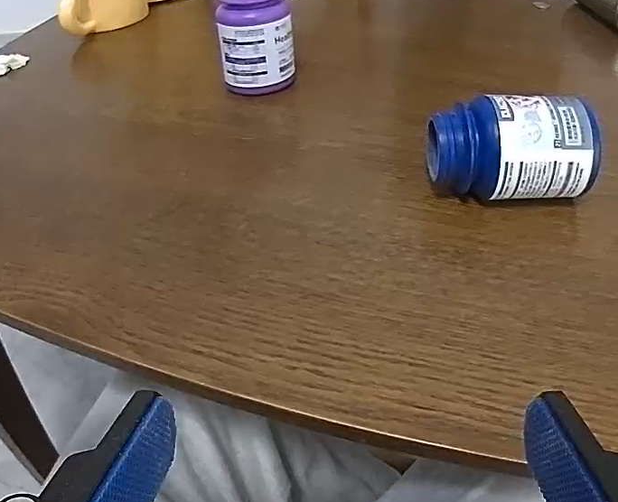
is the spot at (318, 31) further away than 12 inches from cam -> Yes
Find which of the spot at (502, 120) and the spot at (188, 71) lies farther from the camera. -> The spot at (188, 71)
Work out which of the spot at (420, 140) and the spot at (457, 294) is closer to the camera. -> The spot at (457, 294)
